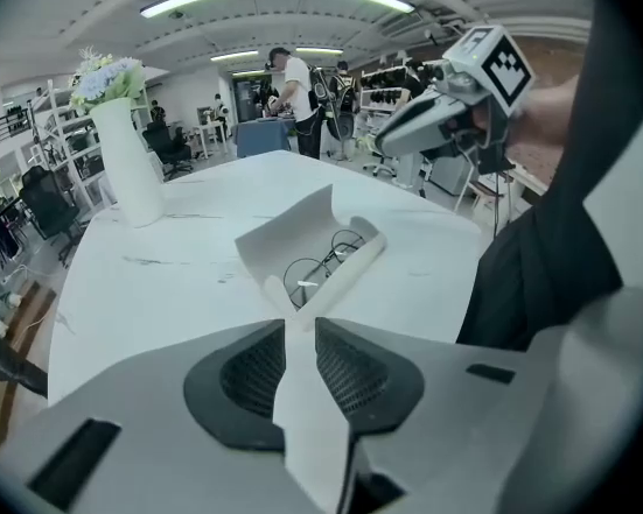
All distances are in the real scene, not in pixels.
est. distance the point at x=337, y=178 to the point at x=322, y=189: 8 inches
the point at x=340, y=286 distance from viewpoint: 8 inches
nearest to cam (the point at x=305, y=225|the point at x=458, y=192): The point at x=305, y=225
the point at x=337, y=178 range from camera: 16 inches
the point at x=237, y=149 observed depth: 64 inches
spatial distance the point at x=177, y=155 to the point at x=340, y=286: 147 inches
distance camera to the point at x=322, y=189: 9 inches
